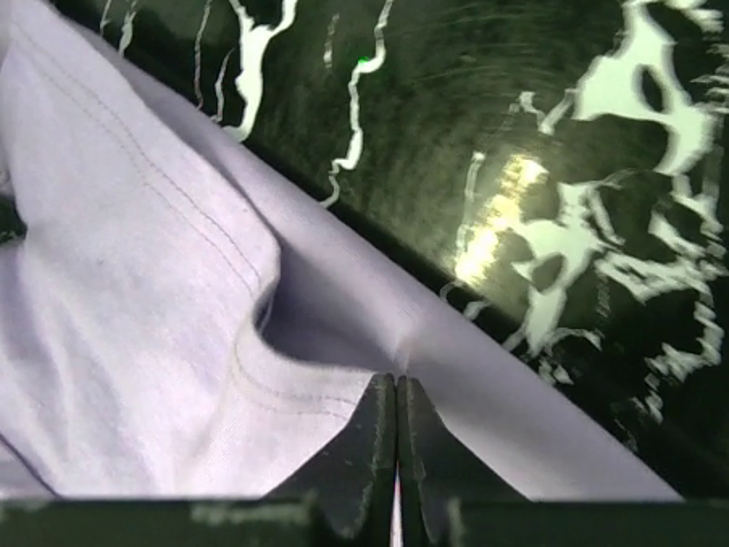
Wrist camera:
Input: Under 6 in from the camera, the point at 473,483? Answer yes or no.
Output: Yes.
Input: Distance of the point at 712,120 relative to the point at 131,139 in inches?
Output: About 5.9 in, straight-line.
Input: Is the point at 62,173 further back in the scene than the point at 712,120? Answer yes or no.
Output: Yes.
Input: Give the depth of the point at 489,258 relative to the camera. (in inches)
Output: About 5.8 in from the camera.
